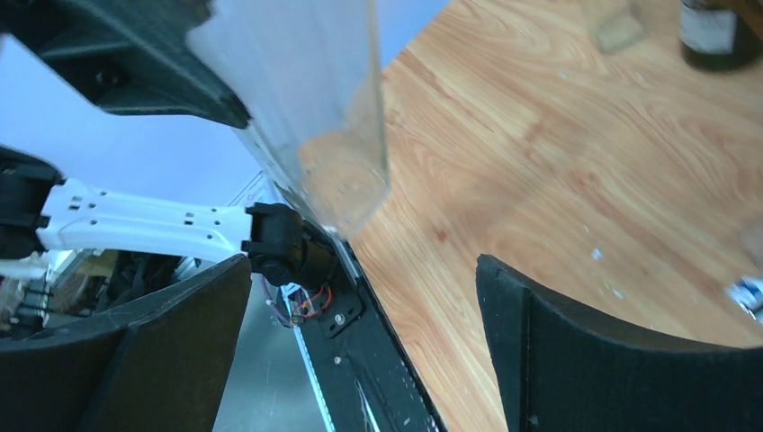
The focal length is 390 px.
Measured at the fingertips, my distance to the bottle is 40.5 cm.
